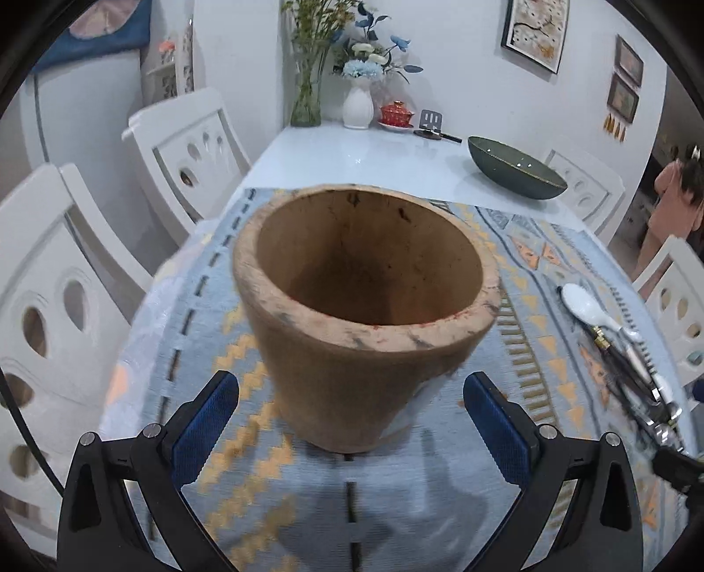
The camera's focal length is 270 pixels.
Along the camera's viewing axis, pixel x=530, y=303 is 0.241 metres out.
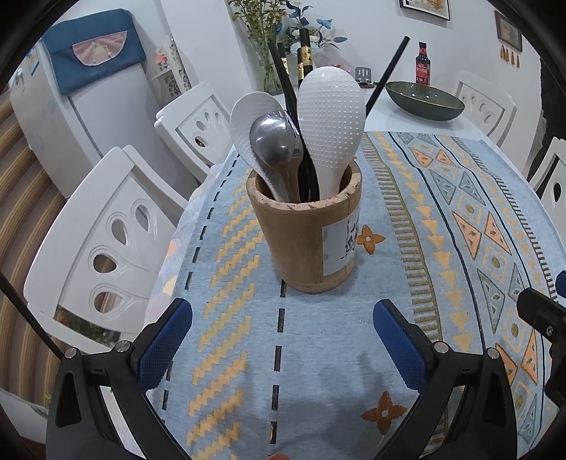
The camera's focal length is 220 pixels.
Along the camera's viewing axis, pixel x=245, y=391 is 0.171 metres out.
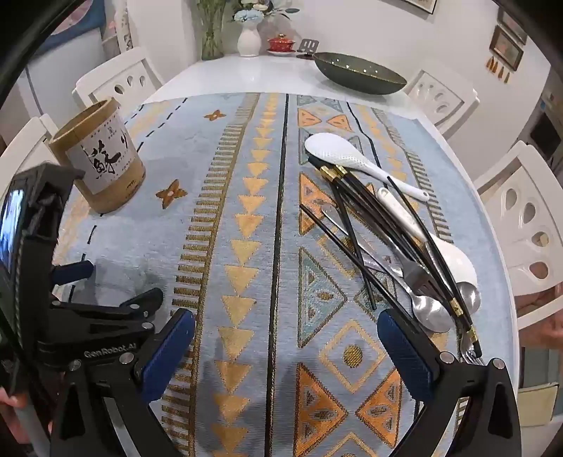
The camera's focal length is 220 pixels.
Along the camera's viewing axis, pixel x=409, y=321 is 0.165 metres out.
